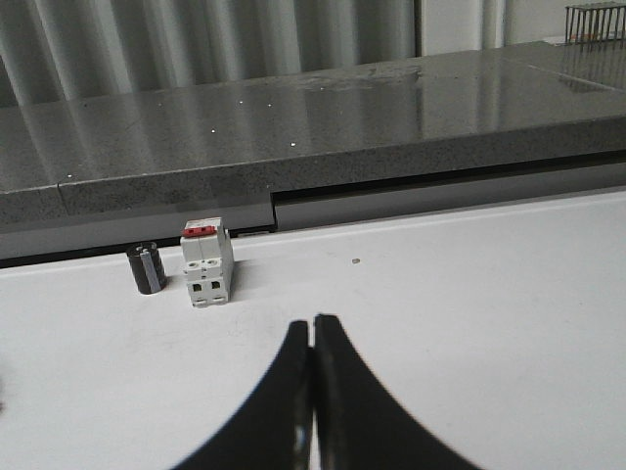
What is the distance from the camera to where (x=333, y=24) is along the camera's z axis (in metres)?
1.067

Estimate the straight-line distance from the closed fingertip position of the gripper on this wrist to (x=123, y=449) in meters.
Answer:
0.270

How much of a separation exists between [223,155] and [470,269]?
0.301 meters

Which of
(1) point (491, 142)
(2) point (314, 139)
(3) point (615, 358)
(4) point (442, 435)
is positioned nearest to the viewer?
(4) point (442, 435)

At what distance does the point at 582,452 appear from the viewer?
11.18 inches

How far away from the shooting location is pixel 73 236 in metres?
0.576

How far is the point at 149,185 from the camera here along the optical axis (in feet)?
1.745

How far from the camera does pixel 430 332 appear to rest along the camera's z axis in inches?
15.47

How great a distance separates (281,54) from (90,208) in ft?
2.176

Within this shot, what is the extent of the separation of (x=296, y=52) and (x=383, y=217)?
607 mm

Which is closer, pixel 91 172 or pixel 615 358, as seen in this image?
pixel 615 358

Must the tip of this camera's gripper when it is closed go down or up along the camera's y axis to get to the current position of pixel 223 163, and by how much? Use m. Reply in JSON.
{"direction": "up", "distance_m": 0.100}

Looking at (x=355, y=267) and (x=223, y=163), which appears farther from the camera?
(x=223, y=163)

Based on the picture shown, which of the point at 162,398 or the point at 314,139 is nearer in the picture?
the point at 162,398

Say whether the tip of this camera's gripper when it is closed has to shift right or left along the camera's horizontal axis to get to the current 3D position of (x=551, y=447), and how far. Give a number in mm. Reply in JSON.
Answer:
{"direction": "right", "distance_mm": 141}

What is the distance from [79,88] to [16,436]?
913 millimetres

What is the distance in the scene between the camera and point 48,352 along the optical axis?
425 millimetres

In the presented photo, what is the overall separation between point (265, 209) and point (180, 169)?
0.105m

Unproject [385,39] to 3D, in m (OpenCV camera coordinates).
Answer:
(0.171, -0.413, 1.088)

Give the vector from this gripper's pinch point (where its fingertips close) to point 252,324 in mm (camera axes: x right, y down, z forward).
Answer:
(-53, 57, 310)

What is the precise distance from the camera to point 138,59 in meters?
1.062

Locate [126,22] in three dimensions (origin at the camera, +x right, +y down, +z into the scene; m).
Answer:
(-0.386, -0.425, 1.025)

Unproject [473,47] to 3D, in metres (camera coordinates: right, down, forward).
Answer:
(0.364, -0.390, 1.076)

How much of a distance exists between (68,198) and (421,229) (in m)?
0.393

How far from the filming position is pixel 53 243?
1.904ft

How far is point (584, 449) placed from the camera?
0.937 feet

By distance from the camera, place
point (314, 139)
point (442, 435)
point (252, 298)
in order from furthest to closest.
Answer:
point (314, 139), point (252, 298), point (442, 435)
